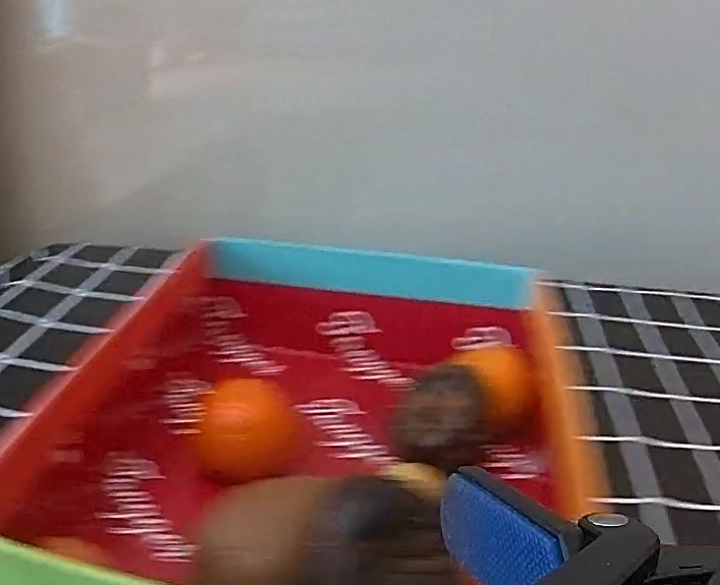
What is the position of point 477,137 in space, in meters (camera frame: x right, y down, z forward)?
(0.086, -0.109, 0.534)

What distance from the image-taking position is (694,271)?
1.800ft

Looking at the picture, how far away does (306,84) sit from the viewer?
1.741 ft

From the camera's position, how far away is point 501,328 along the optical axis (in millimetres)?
373

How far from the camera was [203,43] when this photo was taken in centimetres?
52.6

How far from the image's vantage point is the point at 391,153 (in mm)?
543

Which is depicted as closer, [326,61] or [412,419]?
[412,419]

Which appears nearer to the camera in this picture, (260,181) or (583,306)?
(583,306)

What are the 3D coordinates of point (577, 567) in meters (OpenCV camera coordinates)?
(0.029, 0.034, 0.089)

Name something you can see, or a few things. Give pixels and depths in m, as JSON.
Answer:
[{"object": "dark round fruit", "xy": [441, 417], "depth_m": 0.293}]

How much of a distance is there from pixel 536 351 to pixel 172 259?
274 millimetres

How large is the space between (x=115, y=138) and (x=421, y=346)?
1.031 ft

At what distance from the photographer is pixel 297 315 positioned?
1.266ft

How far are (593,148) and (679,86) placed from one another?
0.269 feet

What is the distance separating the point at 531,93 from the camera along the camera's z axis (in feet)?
1.703

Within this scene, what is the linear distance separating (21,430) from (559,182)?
43.1cm

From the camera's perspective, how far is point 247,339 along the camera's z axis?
1.286 feet

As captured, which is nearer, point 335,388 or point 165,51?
point 335,388
